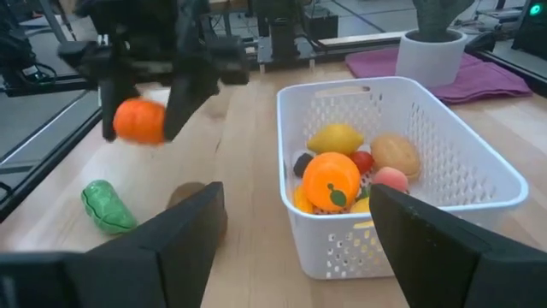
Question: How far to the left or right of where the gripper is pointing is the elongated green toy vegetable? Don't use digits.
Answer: sixteen centimetres left

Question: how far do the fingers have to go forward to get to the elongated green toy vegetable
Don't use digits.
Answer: thirteen centimetres

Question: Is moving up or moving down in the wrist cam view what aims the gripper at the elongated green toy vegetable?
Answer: down

